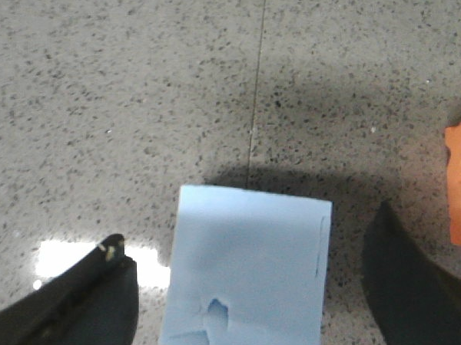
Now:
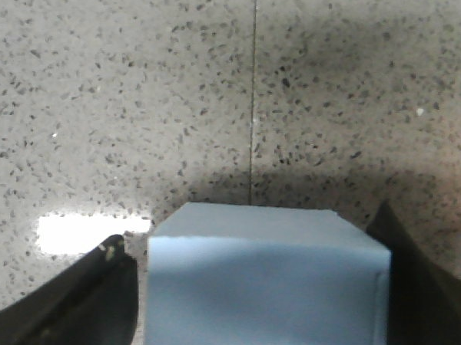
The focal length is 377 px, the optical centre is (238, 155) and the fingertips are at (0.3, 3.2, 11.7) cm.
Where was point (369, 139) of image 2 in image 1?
[335, 147]
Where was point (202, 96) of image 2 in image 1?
[217, 110]
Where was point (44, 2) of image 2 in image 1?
[112, 38]
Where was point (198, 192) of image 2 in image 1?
[209, 179]
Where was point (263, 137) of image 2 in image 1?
[259, 141]
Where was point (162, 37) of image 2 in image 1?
[192, 67]
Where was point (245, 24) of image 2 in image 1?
[252, 61]
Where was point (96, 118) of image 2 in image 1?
[140, 121]
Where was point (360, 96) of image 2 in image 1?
[330, 116]
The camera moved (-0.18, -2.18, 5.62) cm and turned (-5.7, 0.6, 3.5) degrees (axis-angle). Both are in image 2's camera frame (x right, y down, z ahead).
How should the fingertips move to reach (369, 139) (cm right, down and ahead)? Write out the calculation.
Match in image 1: (335, 147)
Lens distortion: small
With the camera's turn undone = (335, 147) rotated by (5.7, -0.6, -3.5) degrees = (330, 104)
Disparity in x = 330 - 369 = -39 px
Pixels from centre = 330 - 238 = 92 px
Depth = (focal length × move right - pixels from centre × move ahead) / disparity = (377 × (-0.18) - 92 × 5.62) / (-39) = (-67.86 - 517.04) / (-39) = -584.9 / (-39) = 15.0 cm
Right of the camera = (x - centre x) × depth / focal length = (369 - 238) × 15.0 / 377 = 5.2 cm
Down from the camera = (y - centre y) × depth / focal length = (139 - 155) × 15.0 / 377 = -0.6 cm
From the fingertips = (right, down, depth) - fingertips = (5.2, -0.6, 15.0) - (0.3, 3.2, 11.7) = (4.9, -3.8, 3.3) cm
Would closing now pinch that exact spot? no
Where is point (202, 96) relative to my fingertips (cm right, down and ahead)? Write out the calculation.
Match in image 1: (217, 110)
Lens distortion: small
With the camera's turn undone = (217, 110) rotated by (5.7, -0.6, -3.5) degrees = (209, 73)
Disparity in y = 73 - 96 = -23 px
Pixels from centre = 73 - 155 = -82 px
Depth = (focal length × move down - pixels from centre × move ahead) / disparity = (377 × (-2.18) - (-82) × 5.62) / (-23) = (-821.86 - (-460.84)) / (-23) = -361.02 / (-23) = 15.7 cm
Right of the camera = (x - centre x) × depth / focal length = (202 - 238) × 15.7 / 377 = -1.5 cm
Down from the camera = (y - centre y) × depth / focal length = (96 - 155) × 15.7 / 377 = -2.5 cm
From the fingertips = (right, down, depth) - fingertips = (-1.5, -2.5, 15.7) - (0.3, 3.2, 11.7) = (-1.8, -5.7, 4.0) cm
Would closing now pinch that exact spot? no
